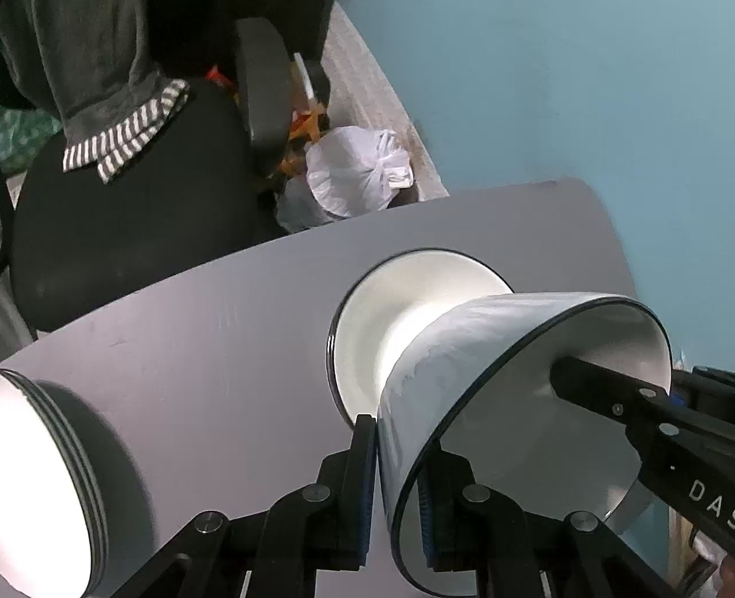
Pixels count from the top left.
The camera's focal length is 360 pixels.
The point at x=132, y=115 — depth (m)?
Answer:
Looks like 0.412m.
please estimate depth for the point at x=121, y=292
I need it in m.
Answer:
Somewhere near 0.401m.
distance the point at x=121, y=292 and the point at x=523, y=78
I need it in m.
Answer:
Looks like 0.582m.
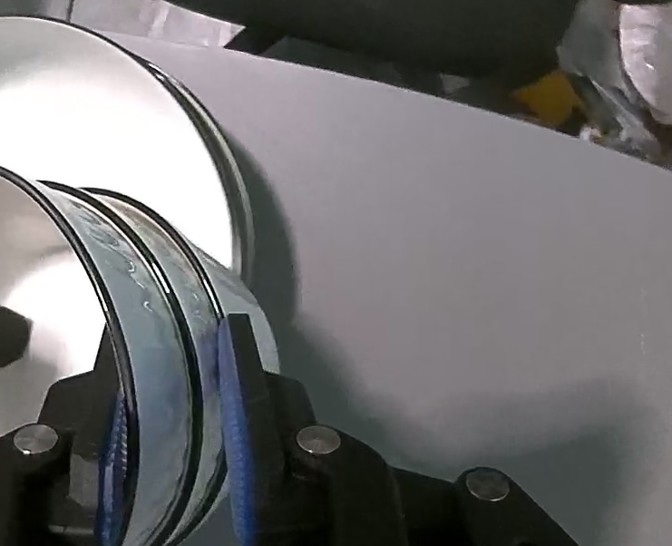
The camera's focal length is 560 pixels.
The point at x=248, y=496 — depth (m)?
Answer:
Looks like 0.073m.
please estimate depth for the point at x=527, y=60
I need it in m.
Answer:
Somewhere near 0.433m.
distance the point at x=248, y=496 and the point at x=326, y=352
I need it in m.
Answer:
Looks like 0.155m.
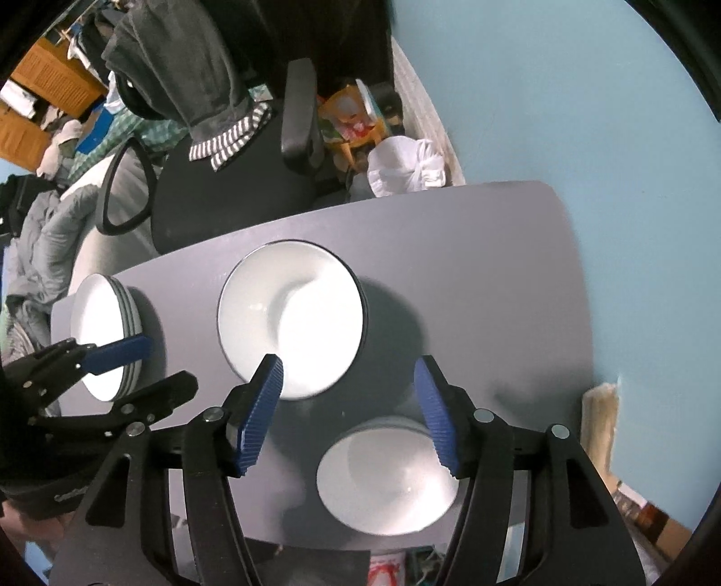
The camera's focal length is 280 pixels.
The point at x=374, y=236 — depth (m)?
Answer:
Looks like 0.248m.
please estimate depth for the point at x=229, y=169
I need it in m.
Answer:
Somewhere near 0.543m.
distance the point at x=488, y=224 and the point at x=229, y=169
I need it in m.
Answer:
Looks like 0.553m.
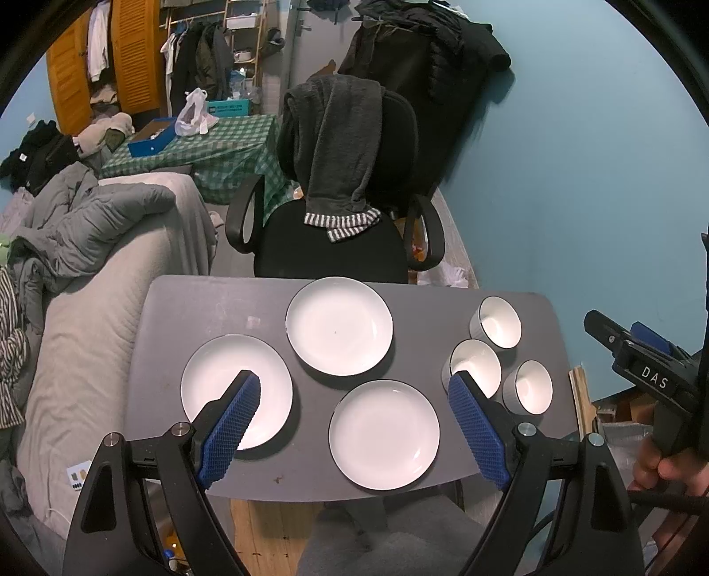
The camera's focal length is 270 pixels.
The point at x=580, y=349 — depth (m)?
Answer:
Looks like 0.475m.
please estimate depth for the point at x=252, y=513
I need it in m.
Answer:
Somewhere near 0.713m.
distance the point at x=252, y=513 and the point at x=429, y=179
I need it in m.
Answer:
Looks like 1.572m.
